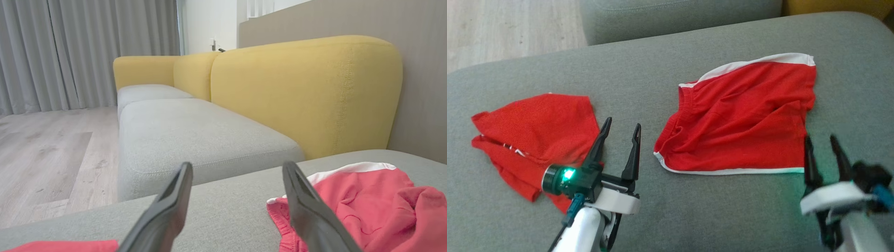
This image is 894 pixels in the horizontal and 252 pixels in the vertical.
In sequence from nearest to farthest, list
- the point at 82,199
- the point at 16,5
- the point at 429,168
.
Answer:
the point at 429,168 → the point at 82,199 → the point at 16,5

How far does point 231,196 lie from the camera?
1.168 ft

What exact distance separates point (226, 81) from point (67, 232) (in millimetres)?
1177

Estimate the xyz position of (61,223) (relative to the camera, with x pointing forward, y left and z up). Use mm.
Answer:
(312, 228, -136)

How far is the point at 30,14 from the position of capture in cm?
268.8

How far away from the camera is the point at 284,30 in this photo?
132.8 centimetres

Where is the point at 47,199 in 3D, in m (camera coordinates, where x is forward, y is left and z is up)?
(1.012, 0.795, -0.331)

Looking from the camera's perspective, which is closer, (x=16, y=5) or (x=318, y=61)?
(x=318, y=61)

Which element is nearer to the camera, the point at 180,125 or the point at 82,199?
the point at 180,125

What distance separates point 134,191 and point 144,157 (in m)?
0.10

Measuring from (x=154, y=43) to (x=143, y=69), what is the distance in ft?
2.69

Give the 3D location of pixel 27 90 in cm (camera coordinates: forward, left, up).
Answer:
(279.3, 233.2, 41.6)

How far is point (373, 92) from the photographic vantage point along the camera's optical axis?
0.69 meters

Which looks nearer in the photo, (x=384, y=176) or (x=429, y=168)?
(x=384, y=176)

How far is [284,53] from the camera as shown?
91.5 cm

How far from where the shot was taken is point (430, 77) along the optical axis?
68.7 cm

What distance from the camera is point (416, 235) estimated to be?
0.708ft

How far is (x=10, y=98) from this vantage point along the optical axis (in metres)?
2.73

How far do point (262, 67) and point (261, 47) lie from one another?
0.16 meters

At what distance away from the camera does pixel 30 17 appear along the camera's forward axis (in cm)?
269.3

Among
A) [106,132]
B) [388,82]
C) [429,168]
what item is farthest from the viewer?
[106,132]

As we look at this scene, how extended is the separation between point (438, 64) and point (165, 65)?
94.60 inches

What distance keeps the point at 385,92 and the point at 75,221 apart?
86.3cm
